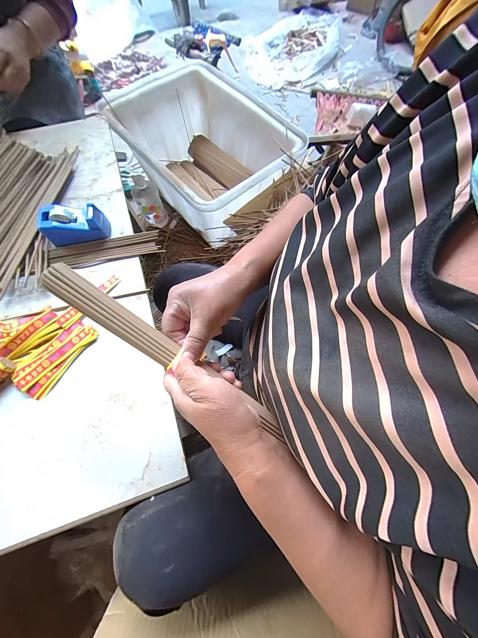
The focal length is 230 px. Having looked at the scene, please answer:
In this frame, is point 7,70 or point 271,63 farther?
point 271,63

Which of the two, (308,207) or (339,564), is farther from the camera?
(308,207)

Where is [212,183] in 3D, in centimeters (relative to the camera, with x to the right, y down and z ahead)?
(-10.6, -53.7, 93.2)

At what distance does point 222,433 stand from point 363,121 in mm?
979

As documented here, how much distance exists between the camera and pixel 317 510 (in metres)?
0.190

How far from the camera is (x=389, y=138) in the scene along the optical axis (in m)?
0.183

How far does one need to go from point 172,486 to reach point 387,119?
458 millimetres

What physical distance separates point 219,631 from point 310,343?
423mm

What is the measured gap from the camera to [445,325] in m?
0.114

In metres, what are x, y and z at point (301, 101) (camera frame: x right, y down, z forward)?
(0.330, -1.140, 1.227)

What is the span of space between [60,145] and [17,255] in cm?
30.2

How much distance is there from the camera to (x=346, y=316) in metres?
0.175

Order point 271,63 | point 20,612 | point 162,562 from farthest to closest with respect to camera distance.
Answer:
point 271,63
point 20,612
point 162,562

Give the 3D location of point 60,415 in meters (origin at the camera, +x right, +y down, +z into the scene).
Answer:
(-0.261, 0.141, 0.344)

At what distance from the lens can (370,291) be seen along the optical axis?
0.148 m

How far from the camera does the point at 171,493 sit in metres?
0.314

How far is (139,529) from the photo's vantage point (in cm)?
28.2

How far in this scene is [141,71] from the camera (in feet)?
4.259

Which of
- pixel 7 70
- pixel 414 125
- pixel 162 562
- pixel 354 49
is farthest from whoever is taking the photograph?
pixel 354 49

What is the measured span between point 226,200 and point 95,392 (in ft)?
1.767

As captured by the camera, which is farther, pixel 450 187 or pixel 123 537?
pixel 123 537

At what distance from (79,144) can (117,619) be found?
851mm

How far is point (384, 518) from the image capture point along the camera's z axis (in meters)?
0.128
